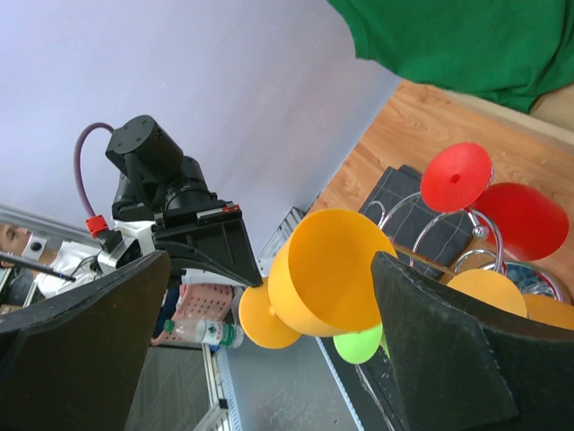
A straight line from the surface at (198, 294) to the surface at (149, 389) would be 293.7 cm long.
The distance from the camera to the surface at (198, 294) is 105.4 cm.
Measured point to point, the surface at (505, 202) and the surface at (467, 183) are 6.9 cm apart.
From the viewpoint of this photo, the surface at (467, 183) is 33.4 cm away.
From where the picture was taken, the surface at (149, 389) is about 336.8 cm away.
